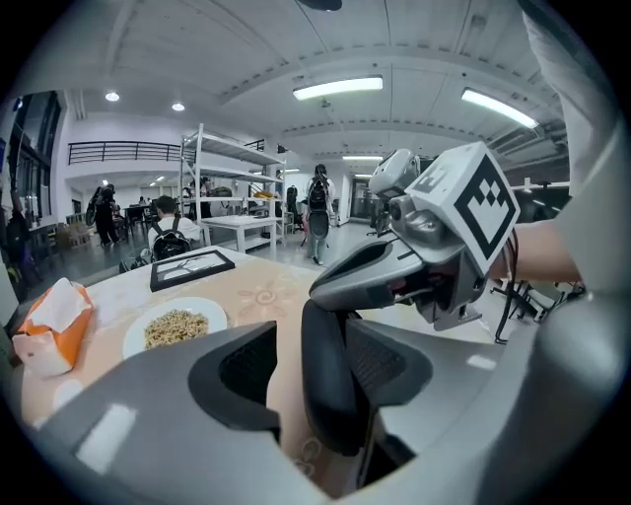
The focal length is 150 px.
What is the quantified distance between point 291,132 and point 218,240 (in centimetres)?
297.2

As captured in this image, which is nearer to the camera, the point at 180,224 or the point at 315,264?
the point at 180,224

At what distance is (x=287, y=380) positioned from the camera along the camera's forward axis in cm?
12.2

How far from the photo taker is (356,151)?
383.9 centimetres

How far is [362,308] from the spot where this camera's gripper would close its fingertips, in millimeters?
37

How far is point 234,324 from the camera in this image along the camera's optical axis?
0.19 m

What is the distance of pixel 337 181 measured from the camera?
14.594ft

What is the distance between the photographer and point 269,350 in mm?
78

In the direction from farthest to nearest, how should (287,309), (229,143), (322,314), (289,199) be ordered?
(289,199)
(229,143)
(287,309)
(322,314)

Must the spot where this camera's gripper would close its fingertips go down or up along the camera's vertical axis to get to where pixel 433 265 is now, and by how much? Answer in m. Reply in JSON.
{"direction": "up", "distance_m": 0.043}

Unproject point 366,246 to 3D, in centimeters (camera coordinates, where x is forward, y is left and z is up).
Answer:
(15.7, -6.2, 0.3)

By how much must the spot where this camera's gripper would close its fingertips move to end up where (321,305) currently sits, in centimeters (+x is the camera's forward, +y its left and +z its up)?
(2.5, -0.3, 0.0)

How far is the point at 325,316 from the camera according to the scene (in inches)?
4.98

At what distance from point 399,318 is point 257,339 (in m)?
0.23

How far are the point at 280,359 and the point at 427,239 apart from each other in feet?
0.61

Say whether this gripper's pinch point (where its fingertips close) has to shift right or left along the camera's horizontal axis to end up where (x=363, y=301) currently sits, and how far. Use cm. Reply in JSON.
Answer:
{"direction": "right", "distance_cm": 3.5}

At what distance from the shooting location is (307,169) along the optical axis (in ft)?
14.55

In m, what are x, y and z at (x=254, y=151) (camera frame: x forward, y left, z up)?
(2.117, 0.906, 1.605)

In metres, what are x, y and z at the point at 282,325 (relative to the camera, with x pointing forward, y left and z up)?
(0.196, 0.039, -0.110)

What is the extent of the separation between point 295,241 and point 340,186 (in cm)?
241.6

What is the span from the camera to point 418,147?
275.2 centimetres

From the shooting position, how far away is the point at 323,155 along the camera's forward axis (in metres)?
4.25

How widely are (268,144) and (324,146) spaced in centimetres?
159.7

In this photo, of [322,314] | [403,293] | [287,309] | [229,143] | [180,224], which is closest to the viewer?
[403,293]

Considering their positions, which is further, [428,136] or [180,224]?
[428,136]

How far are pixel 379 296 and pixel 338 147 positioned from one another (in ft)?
15.40

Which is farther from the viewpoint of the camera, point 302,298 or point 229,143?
point 229,143
